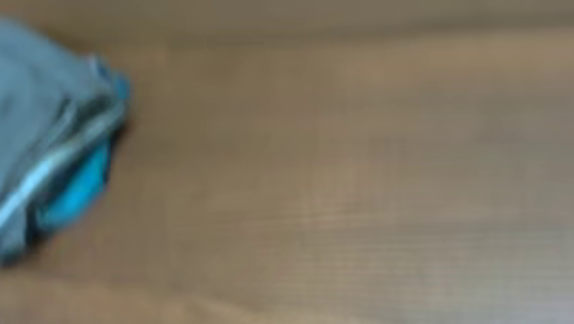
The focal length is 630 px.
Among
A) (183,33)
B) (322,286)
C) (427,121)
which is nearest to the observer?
(322,286)

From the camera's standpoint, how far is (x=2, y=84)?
0.771m

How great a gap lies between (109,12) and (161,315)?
1.523 feet

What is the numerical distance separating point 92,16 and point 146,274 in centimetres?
43.0

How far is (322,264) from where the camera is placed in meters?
0.609

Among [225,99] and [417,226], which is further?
[225,99]

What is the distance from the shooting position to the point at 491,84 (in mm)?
684

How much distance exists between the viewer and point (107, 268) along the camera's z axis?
686 mm

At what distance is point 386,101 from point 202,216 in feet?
0.794

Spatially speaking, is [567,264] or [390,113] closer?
[567,264]

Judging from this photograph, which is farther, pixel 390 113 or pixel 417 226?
pixel 390 113

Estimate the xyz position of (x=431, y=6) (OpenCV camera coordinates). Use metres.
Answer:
(0.173, -0.186, 0.739)

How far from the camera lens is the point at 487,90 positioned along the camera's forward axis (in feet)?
2.233

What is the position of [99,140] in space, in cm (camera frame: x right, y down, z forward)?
(-23.2, -2.8, 78.5)

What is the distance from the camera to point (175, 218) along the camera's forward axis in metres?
0.703

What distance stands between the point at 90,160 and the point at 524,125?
499mm

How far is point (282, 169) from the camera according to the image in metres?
0.699

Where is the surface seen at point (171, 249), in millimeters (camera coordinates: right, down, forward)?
(-122, 91, 677)

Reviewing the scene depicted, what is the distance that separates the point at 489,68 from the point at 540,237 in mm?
220

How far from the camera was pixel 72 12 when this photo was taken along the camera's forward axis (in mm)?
910

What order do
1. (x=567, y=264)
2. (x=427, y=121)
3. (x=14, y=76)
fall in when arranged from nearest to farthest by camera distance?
1. (x=567, y=264)
2. (x=427, y=121)
3. (x=14, y=76)

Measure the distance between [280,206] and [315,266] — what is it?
0.279 feet

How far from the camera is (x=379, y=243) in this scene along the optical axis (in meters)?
0.606
